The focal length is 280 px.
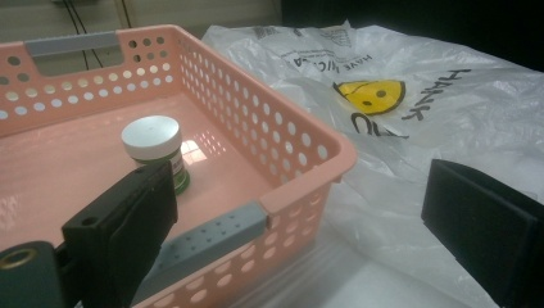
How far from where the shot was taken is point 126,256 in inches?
2.48

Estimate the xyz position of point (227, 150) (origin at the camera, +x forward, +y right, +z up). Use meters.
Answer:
(0.271, -0.043, 0.003)

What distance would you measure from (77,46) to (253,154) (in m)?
0.216

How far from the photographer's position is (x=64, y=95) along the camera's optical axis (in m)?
0.294

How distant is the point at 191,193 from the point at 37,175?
0.139 meters

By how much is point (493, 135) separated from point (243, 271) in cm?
31.8

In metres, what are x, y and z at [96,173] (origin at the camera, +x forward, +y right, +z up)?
(0.244, -0.155, -0.017)

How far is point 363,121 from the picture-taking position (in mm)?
313

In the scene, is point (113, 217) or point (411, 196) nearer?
point (113, 217)

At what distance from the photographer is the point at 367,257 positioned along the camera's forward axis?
0.633 feet

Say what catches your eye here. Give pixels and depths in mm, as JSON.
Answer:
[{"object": "jar", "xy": [154, 148], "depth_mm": 190}, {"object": "basket", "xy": [270, 135], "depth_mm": 213}, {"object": "bag", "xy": [409, 109], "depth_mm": 342}]

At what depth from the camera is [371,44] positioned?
53.1 centimetres

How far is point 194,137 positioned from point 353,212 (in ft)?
0.561

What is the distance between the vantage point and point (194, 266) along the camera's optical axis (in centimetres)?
10.1

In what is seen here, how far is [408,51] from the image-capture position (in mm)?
505

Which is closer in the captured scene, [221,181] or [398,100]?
[221,181]

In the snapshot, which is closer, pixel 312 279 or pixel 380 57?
pixel 312 279

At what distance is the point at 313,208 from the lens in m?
0.164
